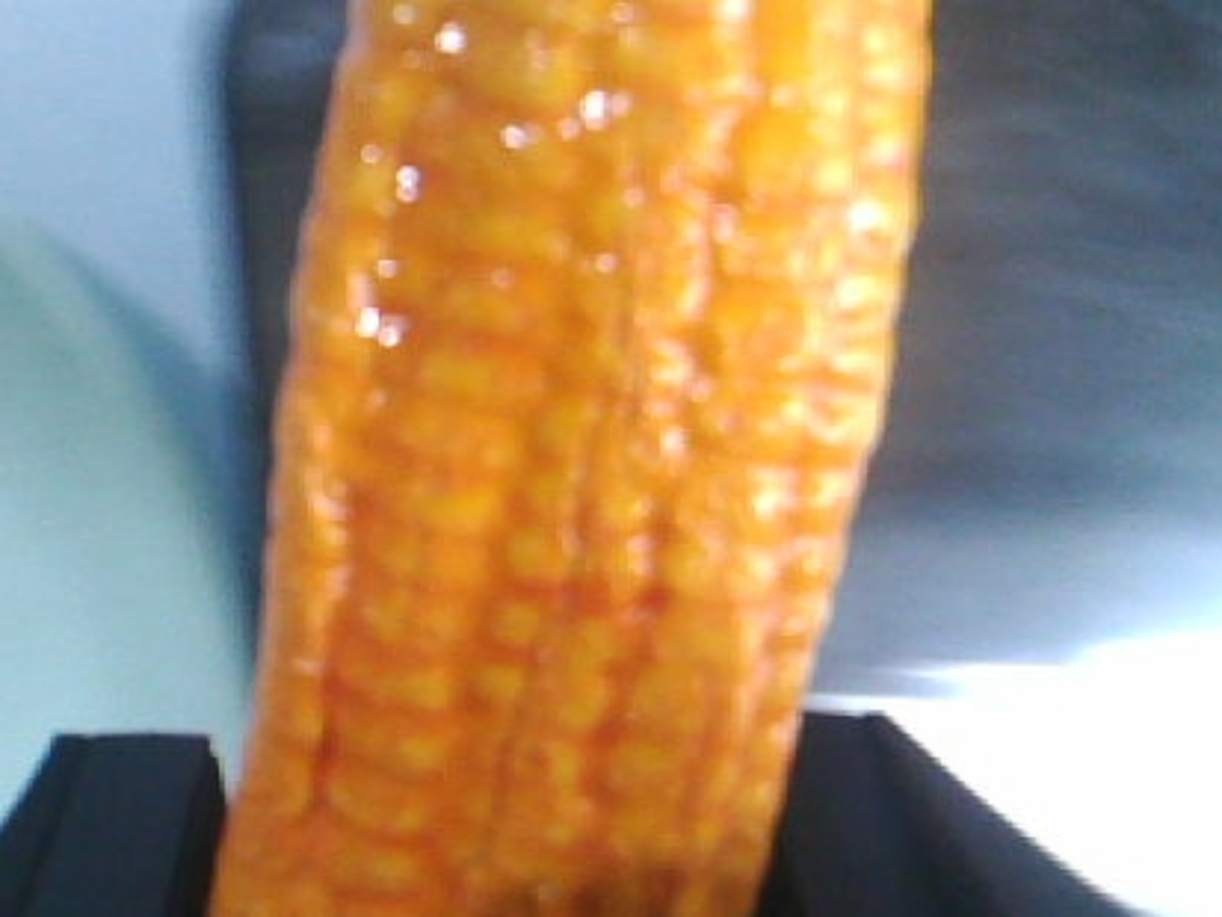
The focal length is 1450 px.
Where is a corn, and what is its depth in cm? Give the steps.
Location: (599, 282)
Edges: (277, 440), (846, 516)
Span in the image = √((846 − 277)² + (516 − 440)²) = 574 px
True span ≈ 3.7 cm
Depth = focal length × true span ÷ span in the image = 1450 × 3.7 ÷ 574 = 9.3 cm
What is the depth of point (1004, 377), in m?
0.148
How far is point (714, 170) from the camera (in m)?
0.087
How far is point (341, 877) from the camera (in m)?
0.091
